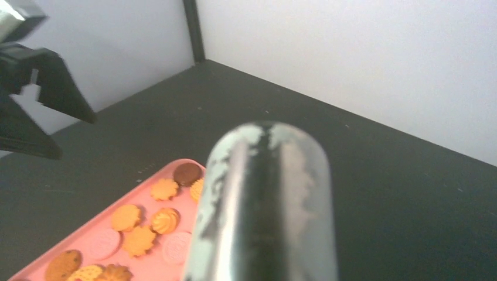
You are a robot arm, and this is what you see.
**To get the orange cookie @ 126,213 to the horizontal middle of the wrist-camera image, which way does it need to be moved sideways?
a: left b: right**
b

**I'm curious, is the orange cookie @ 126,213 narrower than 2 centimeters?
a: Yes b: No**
b

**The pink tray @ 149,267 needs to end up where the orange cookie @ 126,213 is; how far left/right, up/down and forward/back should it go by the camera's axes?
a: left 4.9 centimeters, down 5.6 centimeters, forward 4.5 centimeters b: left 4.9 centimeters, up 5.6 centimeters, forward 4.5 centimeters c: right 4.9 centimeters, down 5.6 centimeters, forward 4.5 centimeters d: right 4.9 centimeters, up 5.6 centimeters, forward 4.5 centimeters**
b

